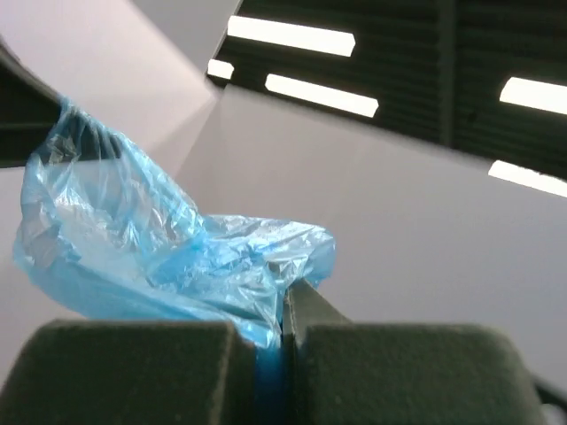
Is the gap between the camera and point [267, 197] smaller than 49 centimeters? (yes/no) No
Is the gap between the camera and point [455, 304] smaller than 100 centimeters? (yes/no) Yes
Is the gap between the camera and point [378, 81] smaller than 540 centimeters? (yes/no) Yes
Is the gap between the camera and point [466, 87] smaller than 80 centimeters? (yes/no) No
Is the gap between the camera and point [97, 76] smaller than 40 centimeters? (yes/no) No
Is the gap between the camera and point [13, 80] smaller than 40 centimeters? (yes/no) Yes
